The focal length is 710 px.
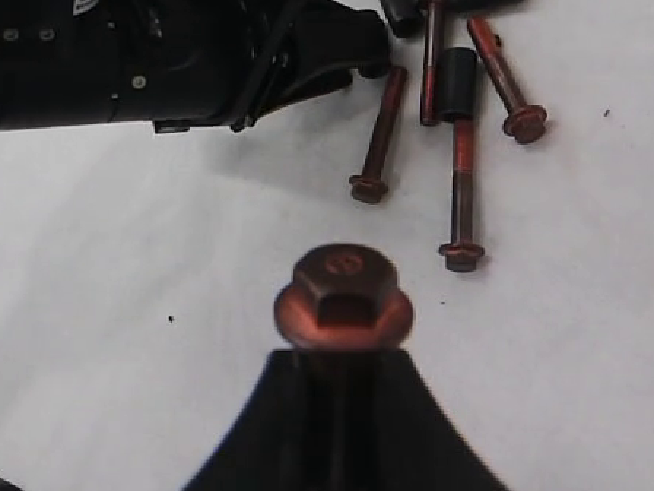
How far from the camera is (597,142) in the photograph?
0.312m

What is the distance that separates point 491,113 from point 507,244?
0.065 meters

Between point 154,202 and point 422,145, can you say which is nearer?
point 422,145

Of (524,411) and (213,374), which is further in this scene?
(213,374)

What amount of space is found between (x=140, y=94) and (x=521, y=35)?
0.183m

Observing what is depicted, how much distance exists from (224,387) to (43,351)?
0.473 feet

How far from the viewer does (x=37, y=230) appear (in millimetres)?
489

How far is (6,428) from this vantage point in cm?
46.1

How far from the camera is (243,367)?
1.254ft

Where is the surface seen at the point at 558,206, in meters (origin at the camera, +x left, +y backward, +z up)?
(-0.102, -0.316, 0.017)

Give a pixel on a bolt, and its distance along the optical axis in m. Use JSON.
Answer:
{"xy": [342, 297], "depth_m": 0.096}

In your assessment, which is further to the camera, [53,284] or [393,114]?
[53,284]

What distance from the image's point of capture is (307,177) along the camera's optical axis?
0.387 metres

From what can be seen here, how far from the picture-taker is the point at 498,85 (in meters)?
0.331

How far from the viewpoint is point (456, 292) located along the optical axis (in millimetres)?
331

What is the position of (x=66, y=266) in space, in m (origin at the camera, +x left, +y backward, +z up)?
(0.166, -0.467, -0.013)

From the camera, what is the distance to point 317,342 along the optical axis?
0.322 feet

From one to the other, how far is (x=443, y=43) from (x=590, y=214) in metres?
0.117
